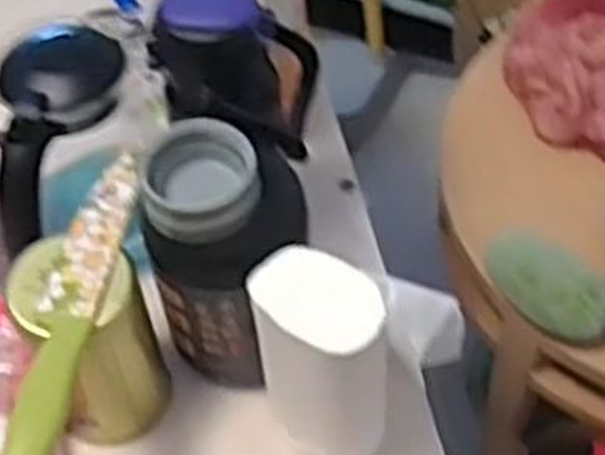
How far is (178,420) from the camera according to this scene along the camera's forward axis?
789 mm

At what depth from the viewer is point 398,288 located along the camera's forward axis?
0.740 m

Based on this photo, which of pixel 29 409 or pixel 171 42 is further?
pixel 171 42

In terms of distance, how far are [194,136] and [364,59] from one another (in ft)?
3.691

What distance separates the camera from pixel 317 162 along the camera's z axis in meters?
0.922

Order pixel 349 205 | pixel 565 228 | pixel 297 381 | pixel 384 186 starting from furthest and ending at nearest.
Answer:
pixel 384 186, pixel 565 228, pixel 349 205, pixel 297 381

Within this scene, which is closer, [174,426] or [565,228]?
[174,426]

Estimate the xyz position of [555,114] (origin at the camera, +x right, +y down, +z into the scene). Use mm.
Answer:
(288, -128, 1237)

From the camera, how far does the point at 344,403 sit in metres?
0.658

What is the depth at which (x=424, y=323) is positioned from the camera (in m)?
0.764

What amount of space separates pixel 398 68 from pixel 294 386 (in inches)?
50.98

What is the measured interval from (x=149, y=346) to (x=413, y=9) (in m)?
1.120

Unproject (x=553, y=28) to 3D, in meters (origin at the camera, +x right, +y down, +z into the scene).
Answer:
(0.300, -0.237, 1.299)

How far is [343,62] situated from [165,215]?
1.106m

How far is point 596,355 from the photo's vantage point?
44.48 inches

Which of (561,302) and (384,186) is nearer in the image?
(561,302)

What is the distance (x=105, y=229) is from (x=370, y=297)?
0.184 m

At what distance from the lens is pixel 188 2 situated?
0.708 meters

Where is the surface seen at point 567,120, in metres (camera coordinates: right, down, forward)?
(0.300, -0.121, 1.229)

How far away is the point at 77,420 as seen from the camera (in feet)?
2.493

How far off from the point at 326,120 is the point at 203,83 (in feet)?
0.797

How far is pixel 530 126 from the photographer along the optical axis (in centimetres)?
124.3

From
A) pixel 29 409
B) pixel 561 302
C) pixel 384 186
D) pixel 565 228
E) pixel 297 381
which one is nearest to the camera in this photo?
pixel 29 409
